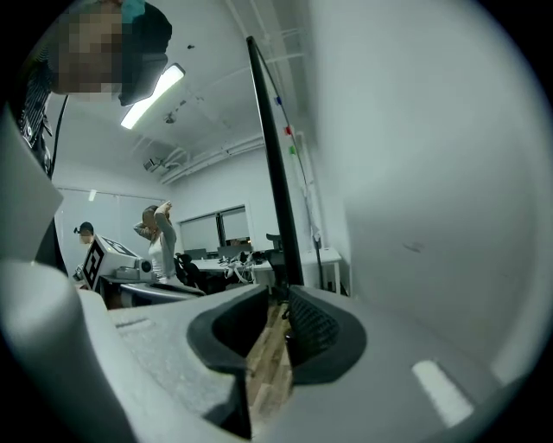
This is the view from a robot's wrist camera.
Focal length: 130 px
Q1. which is deeper the spot at pixel 230,326 or the spot at pixel 187,184
A1. the spot at pixel 187,184

Q2. quick check: the spot at pixel 240,299 or the spot at pixel 176,201 closer to cam?
A2. the spot at pixel 240,299

Q3. the depth at the spot at pixel 186,234 in m?
A3. 2.71 meters

Q4. Distance of the spot at pixel 183,203 from camera < 5.1 meters?
A4. yes

Q5. what is distance of the spot at pixel 261,167 to the camera
Give it in m.
A5. 2.51 meters

Q6. Please give distance of the spot at pixel 176,201 from the spot at pixel 240,299. Give it in m.
A6. 3.60 meters

